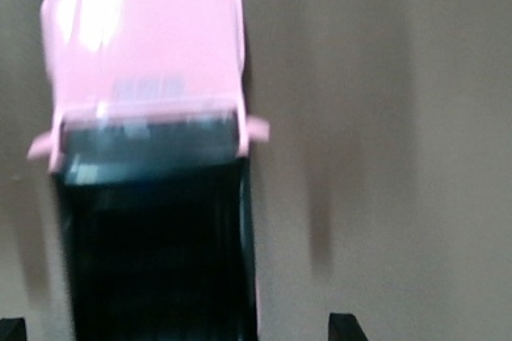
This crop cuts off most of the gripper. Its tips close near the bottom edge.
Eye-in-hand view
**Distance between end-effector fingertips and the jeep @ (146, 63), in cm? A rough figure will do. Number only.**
9

